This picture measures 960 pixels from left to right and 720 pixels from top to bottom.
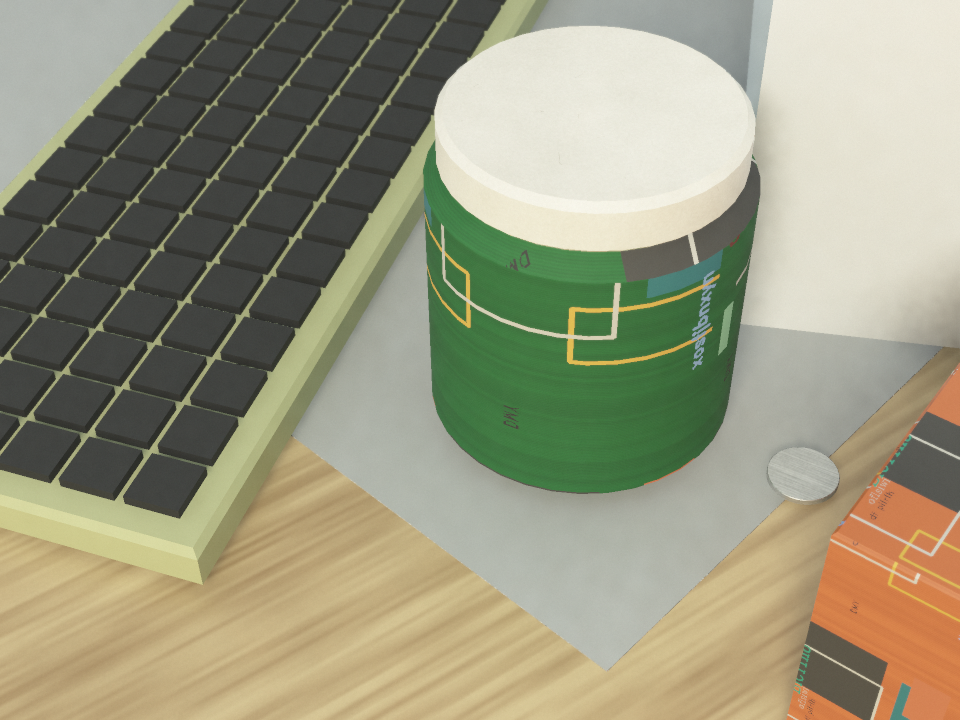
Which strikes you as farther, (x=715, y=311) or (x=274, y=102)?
(x=274, y=102)

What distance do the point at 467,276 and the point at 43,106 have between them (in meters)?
0.248

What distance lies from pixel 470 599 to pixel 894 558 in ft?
0.399

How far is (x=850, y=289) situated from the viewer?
440 millimetres

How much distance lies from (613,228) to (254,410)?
0.410ft

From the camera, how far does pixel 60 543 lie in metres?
0.394

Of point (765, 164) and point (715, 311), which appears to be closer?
point (715, 311)

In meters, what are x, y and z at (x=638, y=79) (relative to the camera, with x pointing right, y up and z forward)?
(0.040, 0.070, 0.374)

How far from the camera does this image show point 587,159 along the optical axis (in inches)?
13.77

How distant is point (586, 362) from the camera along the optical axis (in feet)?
1.202

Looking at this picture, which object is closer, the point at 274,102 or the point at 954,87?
the point at 954,87

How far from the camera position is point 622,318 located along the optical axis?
0.357 m

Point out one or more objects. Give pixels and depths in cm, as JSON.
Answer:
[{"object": "coin", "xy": [802, 476], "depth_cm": 41.0}]

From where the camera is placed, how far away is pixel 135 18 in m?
0.587

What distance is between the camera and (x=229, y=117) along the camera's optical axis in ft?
1.669

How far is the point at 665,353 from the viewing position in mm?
369

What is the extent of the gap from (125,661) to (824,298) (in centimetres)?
22.5

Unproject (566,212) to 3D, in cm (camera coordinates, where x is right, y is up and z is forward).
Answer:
(2.0, 3.4, 33.9)
